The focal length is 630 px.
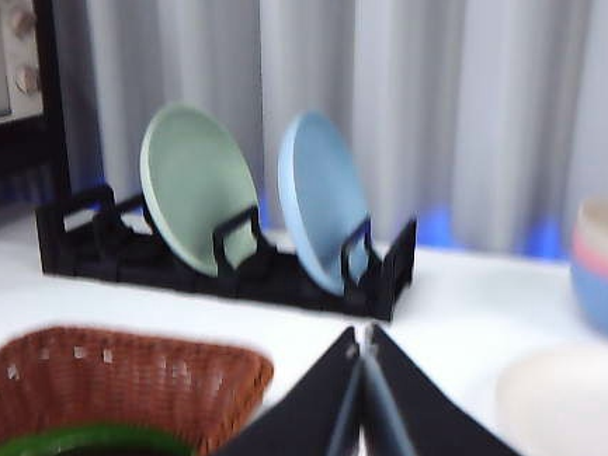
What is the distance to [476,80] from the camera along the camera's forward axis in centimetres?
76.6

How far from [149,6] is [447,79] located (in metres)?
0.421

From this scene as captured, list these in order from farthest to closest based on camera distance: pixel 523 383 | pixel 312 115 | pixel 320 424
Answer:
pixel 312 115 → pixel 523 383 → pixel 320 424

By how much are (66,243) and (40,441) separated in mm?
380

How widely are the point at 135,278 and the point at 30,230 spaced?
256 millimetres

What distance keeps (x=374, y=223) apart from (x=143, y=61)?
39.9 cm

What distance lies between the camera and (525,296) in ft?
2.292

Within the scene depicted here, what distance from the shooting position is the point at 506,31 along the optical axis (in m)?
0.716

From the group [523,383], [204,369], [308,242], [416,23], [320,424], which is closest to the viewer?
[320,424]

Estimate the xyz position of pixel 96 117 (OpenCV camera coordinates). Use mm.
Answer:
(-305, -164, 970)

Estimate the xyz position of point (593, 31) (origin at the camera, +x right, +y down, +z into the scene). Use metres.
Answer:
(0.339, -0.232, 0.717)

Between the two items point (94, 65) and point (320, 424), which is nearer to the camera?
point (320, 424)

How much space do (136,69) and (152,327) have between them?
0.439 m

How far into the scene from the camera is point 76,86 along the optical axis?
3.161ft

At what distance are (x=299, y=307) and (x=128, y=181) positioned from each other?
0.422 meters

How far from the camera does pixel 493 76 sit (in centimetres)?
75.5

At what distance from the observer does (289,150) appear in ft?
1.986

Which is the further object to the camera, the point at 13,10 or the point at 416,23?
the point at 13,10

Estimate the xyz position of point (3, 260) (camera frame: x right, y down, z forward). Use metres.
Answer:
(-0.354, 0.038, 0.793)

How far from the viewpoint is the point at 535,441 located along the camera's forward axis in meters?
0.449

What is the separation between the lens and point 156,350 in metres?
0.473

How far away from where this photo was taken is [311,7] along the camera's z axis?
80.8 centimetres

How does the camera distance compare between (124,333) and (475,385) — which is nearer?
(124,333)
